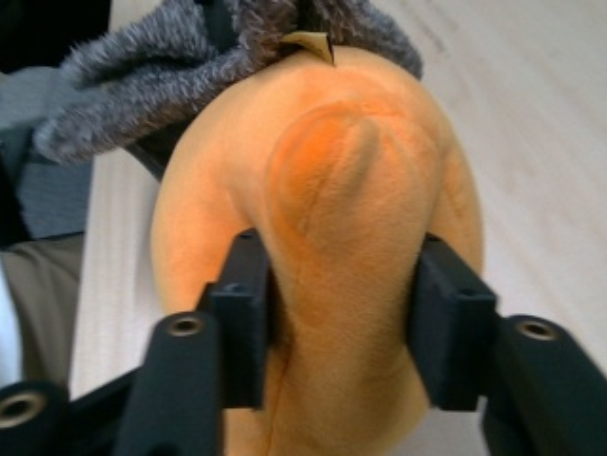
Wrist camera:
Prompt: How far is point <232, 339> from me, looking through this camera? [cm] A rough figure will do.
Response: Estimated at 7 centimetres.

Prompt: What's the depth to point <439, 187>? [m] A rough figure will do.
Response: Close to 0.09 metres.

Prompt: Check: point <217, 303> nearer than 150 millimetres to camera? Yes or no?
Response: Yes.

